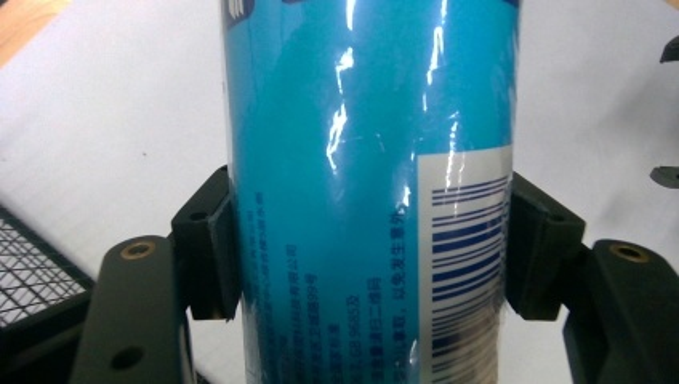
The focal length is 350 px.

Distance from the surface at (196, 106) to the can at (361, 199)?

23.3 cm

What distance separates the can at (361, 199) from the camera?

6.4 cm

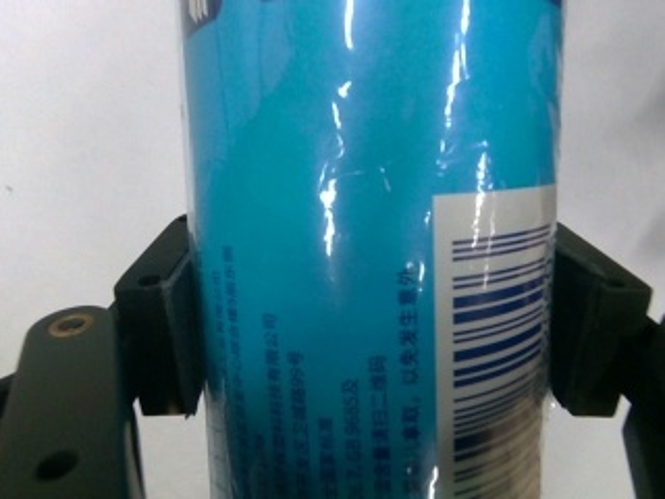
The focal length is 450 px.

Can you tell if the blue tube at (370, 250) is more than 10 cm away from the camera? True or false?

false

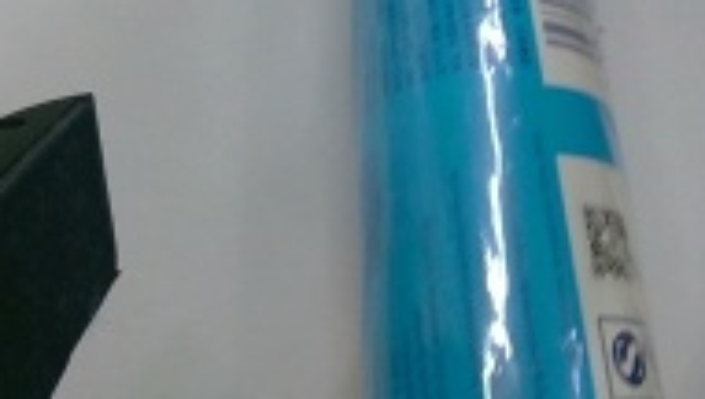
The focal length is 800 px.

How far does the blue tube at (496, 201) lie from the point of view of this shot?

15.6 cm

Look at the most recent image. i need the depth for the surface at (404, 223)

16.4 cm

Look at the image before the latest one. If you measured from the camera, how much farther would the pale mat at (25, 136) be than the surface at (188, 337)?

15.4 cm

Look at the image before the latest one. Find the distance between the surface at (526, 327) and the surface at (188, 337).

5.9 cm

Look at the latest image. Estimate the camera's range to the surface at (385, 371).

15.9 cm

